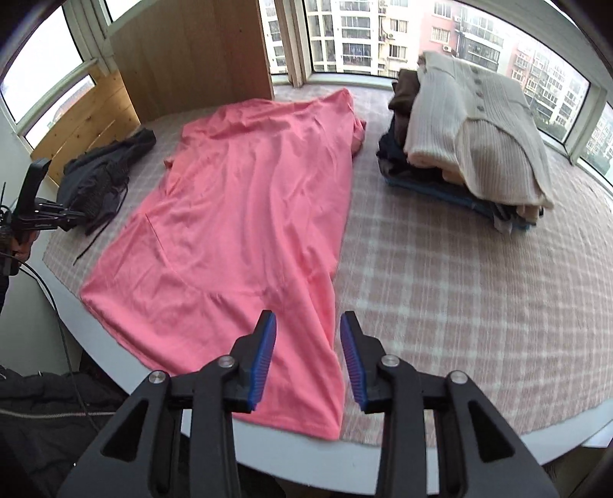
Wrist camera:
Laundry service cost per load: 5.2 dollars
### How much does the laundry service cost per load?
5.2 dollars

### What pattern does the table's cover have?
It has a checked pattern of crossing lines.

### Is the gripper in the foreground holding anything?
No, its two fingers are apart with nothing gripped between them.

### what depth is pixel (146, 134) at
I need it in cm. Leave out the unit.
45.6

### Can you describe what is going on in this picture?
A pink garment is spread out on a table with a checked cover, with a pile of folded clothes and a dark item of cloth also on the table. A black two-fingered gripper is in the foreground, and part of another black device is at the left edge. Windows behind the table look out on tall buildings.

### For this image, determine the depth of the point seen at (459, 291). I need it in cm. Leave out the unit.
24.2

### how far away is pixel (213, 181) from the camera in this shot
I need it in cm. Leave out the unit.
35.4

